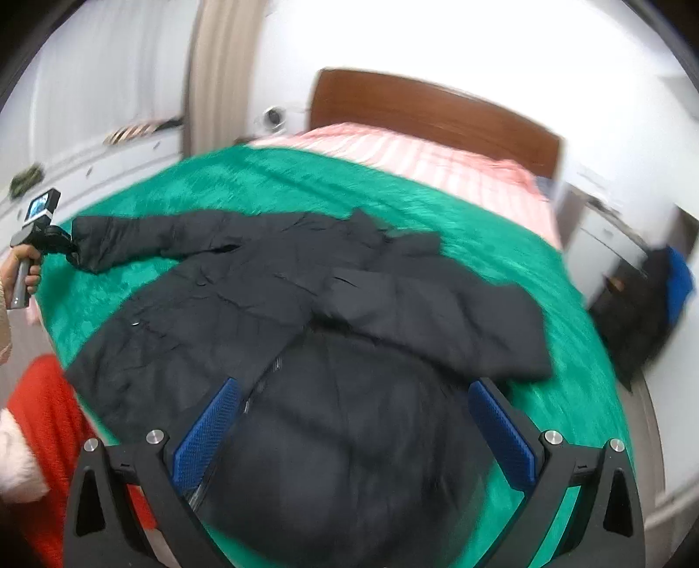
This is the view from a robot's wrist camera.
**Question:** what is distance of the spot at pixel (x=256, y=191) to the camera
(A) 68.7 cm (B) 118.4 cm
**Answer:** A

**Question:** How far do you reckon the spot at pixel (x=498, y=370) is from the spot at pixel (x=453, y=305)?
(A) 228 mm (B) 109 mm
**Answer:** B

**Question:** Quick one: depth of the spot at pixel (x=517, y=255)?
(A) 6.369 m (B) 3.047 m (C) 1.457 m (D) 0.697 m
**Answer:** D

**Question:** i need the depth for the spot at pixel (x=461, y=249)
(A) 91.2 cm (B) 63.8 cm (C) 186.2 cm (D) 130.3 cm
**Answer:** B

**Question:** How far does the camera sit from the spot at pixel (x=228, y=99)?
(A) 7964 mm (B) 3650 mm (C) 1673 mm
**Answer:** C

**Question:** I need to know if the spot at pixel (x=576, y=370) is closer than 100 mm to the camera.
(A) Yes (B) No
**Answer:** B

